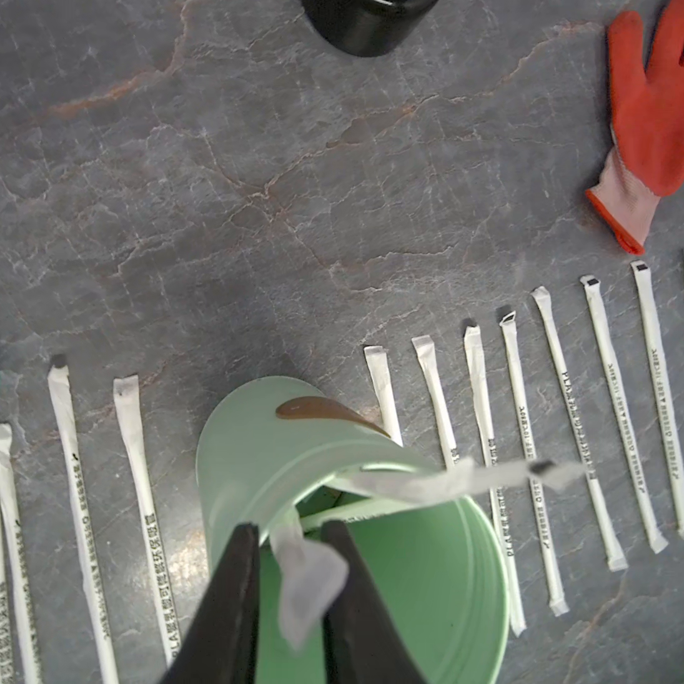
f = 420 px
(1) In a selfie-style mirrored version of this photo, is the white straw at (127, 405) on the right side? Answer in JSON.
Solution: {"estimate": "yes"}
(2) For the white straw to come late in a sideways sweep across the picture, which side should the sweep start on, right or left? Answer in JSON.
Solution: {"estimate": "right"}
